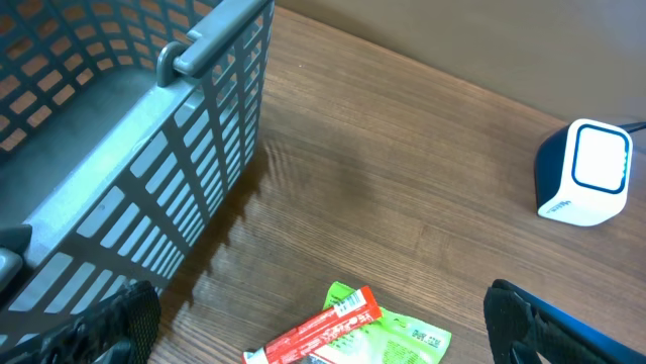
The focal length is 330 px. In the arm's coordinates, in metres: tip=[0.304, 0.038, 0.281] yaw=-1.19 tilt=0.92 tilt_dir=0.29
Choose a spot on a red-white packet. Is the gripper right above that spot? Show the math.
Red-white packet: at (355, 311)
Spot straight below the gripper: (288, 331)
Gap right in the picture ≈ 0.067 m
Gap up in the picture ≈ 0.019 m
Picture right, in the arm's axes = (cos(yaw), sin(yaw)) = (cos(-1.19), sin(-1.19)) = (0.372, -0.928)
Picture up, in the arm's axes = (-sin(yaw), cos(yaw)) = (0.928, 0.372)
Move = gap right · picture right + gap up · picture up = 0.067 · (0.372, -0.928) + 0.019 · (0.928, 0.372) = (0.043, -0.055) m
Target = tip + move = (0.304, 0.038) + (0.043, -0.055) = (0.347, -0.017) m
Distance to move = √(0.043² + (-0.055)²) = 0.070 m
Lined up (within 0.02 m)? 0.070 ≥ 0.02, so no
